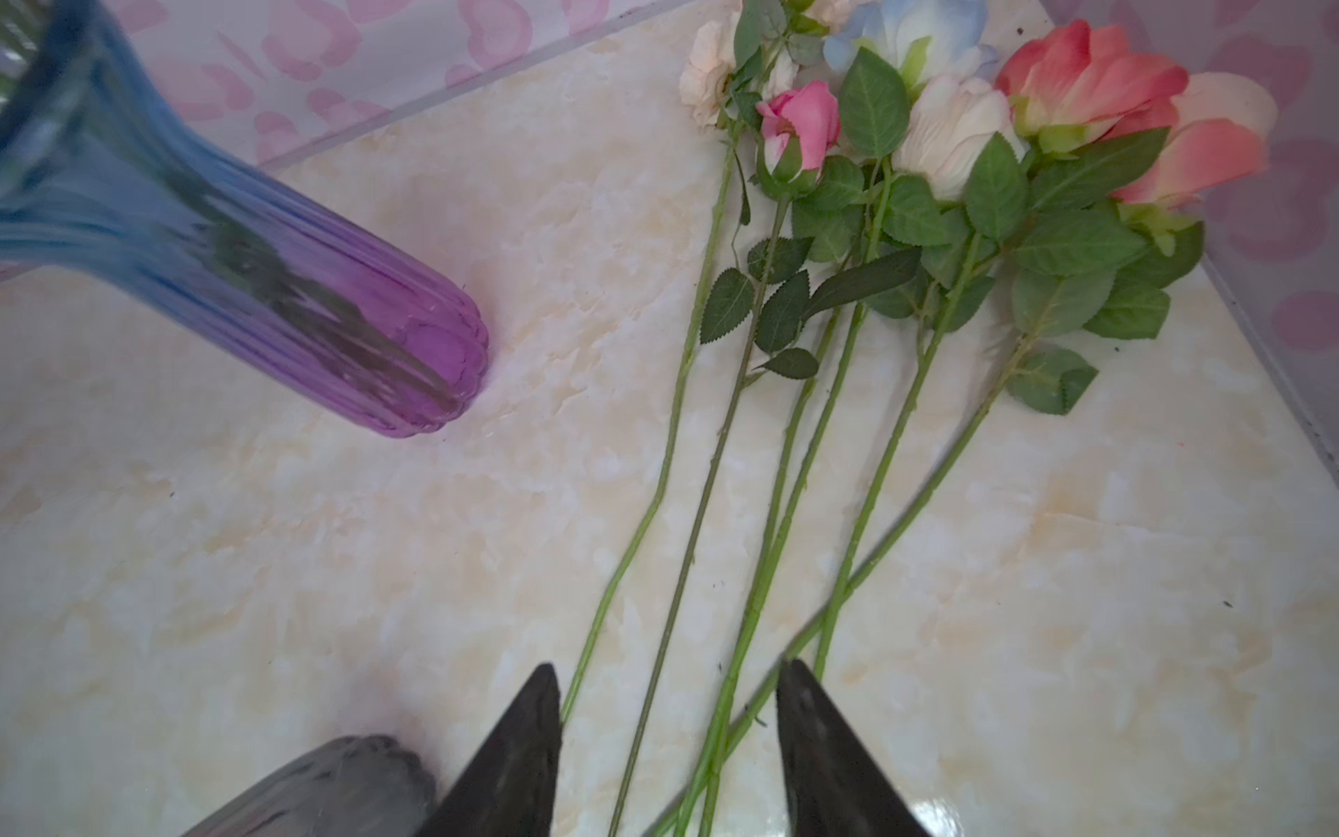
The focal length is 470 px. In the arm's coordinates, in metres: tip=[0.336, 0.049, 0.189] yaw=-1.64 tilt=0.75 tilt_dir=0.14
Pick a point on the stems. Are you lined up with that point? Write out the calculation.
Stems: at (769, 556)
Spot straight below the gripper: (723, 602)
Gap right in the image ≈ 0.027 m
Gap up in the image ≈ 0.024 m
Image right, in the arm's axes = (cos(yaw), sin(yaw)) = (cos(-1.64), sin(-1.64)) = (-0.069, -0.998)
Image up, in the arm's axes = (-sin(yaw), cos(yaw)) = (0.998, -0.069)
Move = gap right × image right + gap up × image up = 0.027 × (-0.069, -0.998) + 0.024 × (0.998, -0.069) = (0.022, -0.029) m
Goal = tip + move = (0.336, 0.049) + (0.022, -0.029) = (0.358, 0.020) m
Length of the move = √(0.022² + (-0.029)²) = 0.036 m
Lined up (within 0.02 m)? 0.036 ≥ 0.02, so no
